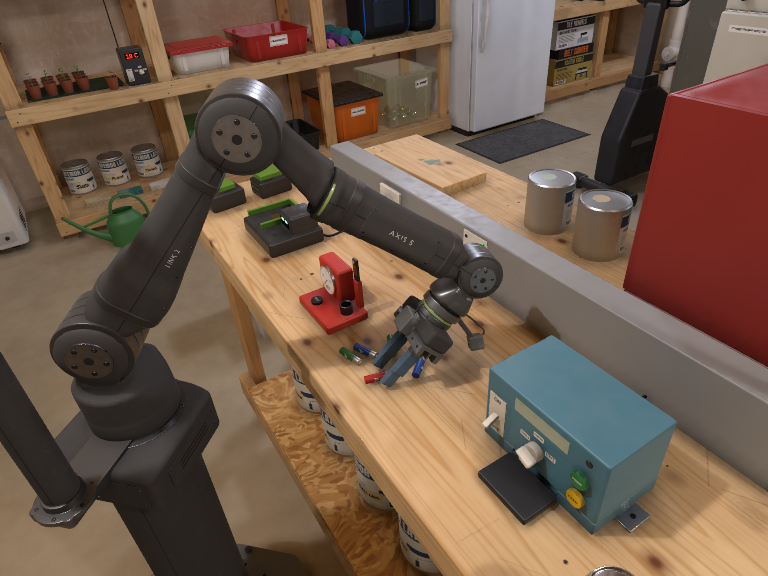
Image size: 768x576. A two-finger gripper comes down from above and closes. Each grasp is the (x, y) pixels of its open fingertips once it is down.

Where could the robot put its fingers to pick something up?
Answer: [[334, 352], [366, 366]]

